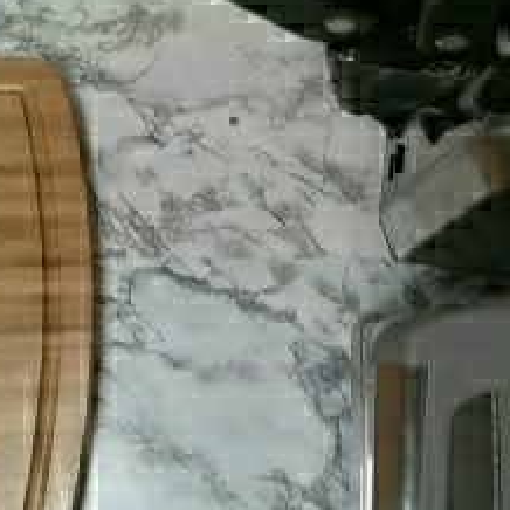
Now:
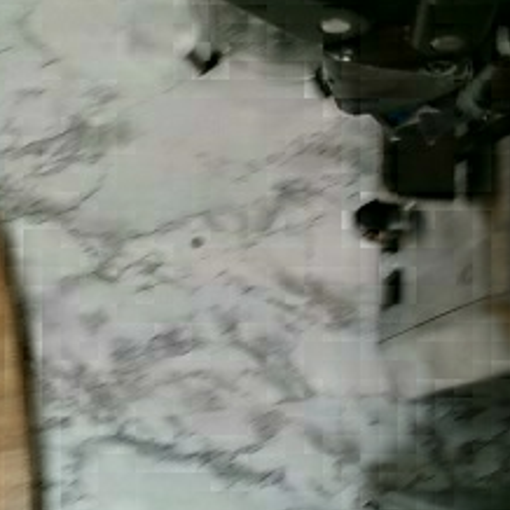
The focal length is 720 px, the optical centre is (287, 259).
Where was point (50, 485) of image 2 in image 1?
[108, 300]
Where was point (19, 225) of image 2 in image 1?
[87, 90]
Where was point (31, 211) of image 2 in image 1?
[97, 80]
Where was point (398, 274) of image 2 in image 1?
[402, 148]
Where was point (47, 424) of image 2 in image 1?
[107, 253]
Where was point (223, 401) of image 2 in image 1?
[249, 251]
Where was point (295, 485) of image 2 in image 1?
[304, 323]
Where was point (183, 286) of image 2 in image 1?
[221, 155]
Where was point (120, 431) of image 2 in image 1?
[164, 266]
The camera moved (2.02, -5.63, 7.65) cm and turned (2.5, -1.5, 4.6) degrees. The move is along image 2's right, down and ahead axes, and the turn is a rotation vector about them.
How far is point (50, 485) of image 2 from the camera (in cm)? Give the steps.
Match in image 1: (108, 300)
Lens distortion: small
With the camera's turn undone = (108, 300) rotated by (-2.5, 1.5, -4.6) degrees = (132, 345)
Shift in y = 345 - 485 = -140 px
Pixels from centre = 345 - 259 = 86 px
Depth = (focal length * move down - pixels from centre * move ahead) / shift = (720 * (-5.63) - 86 * 7.65) / (-140) = (-4053.6 - 657.9) / (-140) = -4711.5 / (-140) = 33.7 cm
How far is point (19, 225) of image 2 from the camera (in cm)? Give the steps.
Match in image 1: (87, 90)
Lens distortion: small
With the camera's turn undone = (87, 90) rotated by (-2.5, 1.5, -4.6) degrees = (97, 139)
Shift in y = 139 - 225 = -86 px
Pixels from centre = 139 - 259 = -120 px
Depth = (focal length * move down - pixels from centre * move ahead) / shift = (720 * (-5.63) - (-120) * 7.65) / (-86) = (-4053.6 - (-918)) / (-86) = -3135.6 / (-86) = 36.5 cm
